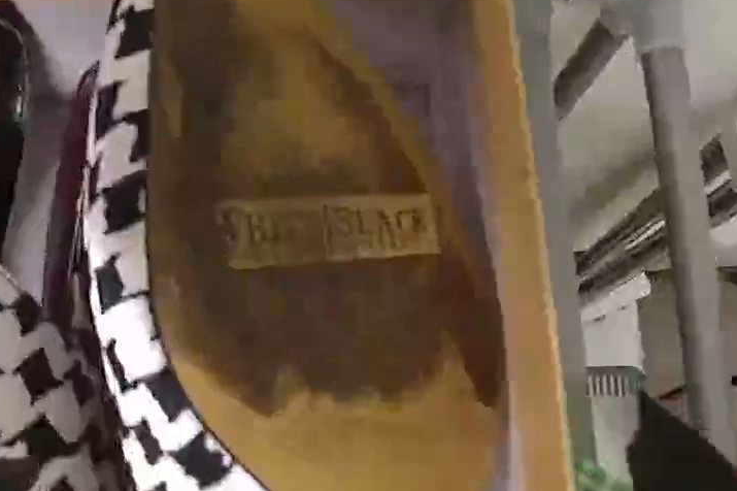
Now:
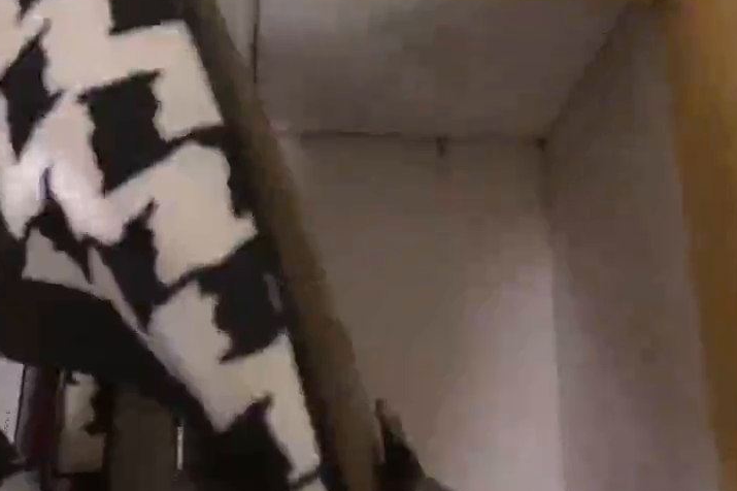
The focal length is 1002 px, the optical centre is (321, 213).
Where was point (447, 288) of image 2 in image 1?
hidden
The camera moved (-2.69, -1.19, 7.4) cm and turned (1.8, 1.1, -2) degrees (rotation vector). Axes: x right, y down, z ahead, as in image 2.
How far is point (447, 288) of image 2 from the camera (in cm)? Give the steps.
In image 1: hidden, so can't triangulate
Depth ≈ 22.1 cm
